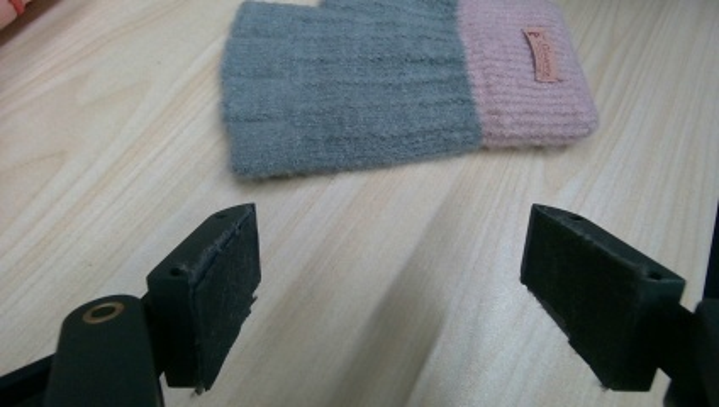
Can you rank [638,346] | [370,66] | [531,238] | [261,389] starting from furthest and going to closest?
[370,66]
[261,389]
[531,238]
[638,346]

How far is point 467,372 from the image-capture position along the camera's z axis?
0.403ft

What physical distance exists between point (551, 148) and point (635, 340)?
11.8cm

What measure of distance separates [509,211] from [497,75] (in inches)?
2.26

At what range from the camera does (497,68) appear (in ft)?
0.511

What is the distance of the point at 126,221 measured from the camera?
0.130 metres

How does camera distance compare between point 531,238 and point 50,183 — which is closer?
point 531,238

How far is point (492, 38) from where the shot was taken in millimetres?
163

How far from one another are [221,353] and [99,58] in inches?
5.83

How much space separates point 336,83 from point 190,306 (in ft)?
0.374

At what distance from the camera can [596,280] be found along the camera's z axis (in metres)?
0.072

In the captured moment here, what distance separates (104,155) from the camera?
139mm

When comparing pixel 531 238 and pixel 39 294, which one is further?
pixel 39 294

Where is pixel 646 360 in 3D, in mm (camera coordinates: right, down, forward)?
(51, 28, 64)

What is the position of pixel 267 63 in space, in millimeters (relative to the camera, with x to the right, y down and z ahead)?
(-39, -60, 156)

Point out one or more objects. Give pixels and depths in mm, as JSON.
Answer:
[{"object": "glove", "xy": [382, 80], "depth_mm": 157}]

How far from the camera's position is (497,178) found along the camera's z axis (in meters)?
0.154

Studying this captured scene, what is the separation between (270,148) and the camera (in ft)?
0.458
